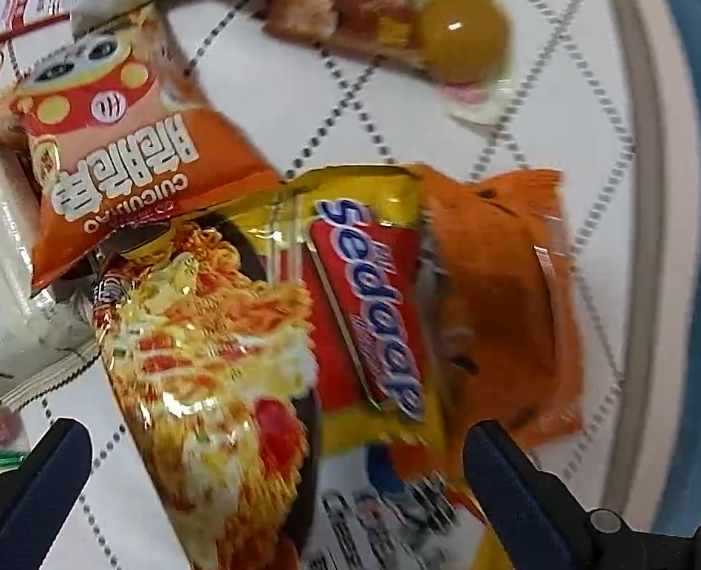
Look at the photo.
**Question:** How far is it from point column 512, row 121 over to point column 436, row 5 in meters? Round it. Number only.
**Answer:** 0.06

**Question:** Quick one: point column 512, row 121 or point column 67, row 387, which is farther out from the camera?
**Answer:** point column 512, row 121

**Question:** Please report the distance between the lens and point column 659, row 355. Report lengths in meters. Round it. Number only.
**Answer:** 0.18

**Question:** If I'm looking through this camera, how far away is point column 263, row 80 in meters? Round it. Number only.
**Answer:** 0.16

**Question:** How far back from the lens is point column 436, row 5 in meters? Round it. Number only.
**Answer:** 0.16

